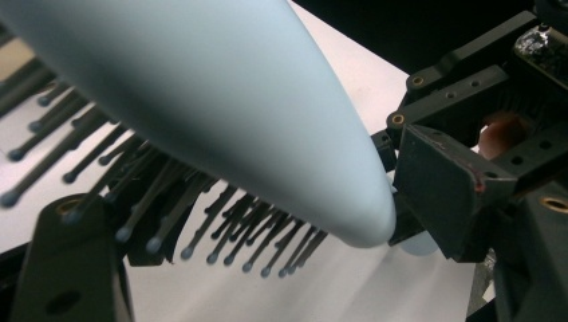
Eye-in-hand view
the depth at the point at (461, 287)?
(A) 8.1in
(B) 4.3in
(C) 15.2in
(A)
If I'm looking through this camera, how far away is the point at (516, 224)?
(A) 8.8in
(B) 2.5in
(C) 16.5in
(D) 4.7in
(B)
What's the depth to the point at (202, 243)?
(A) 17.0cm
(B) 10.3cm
(A)
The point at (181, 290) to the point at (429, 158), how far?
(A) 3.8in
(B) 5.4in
(B)
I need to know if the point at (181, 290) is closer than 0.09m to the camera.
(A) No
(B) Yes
(A)
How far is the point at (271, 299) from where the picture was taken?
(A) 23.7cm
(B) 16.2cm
(B)
